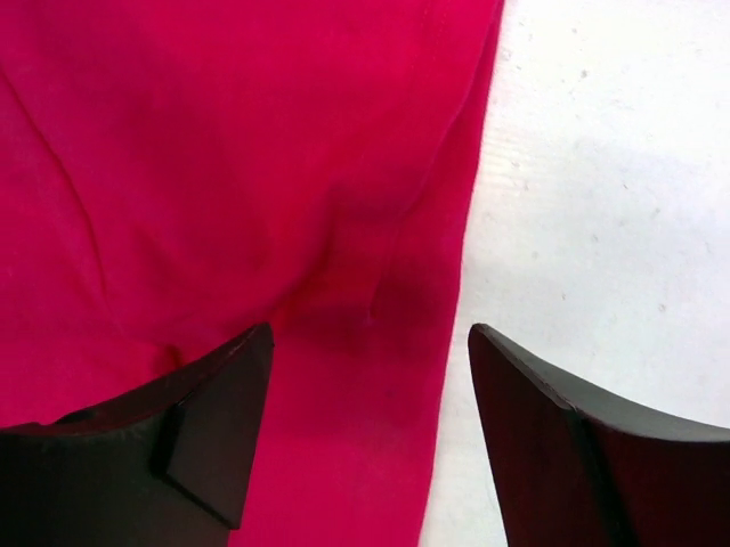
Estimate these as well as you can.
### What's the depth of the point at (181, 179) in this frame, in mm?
156 millimeters

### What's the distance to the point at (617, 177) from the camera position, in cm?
18.3 centimeters

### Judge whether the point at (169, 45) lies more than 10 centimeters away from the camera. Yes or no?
yes

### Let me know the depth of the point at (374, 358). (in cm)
18.4 centimeters

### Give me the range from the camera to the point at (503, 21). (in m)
0.161 meters

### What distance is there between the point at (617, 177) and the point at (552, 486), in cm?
15.1 centimeters

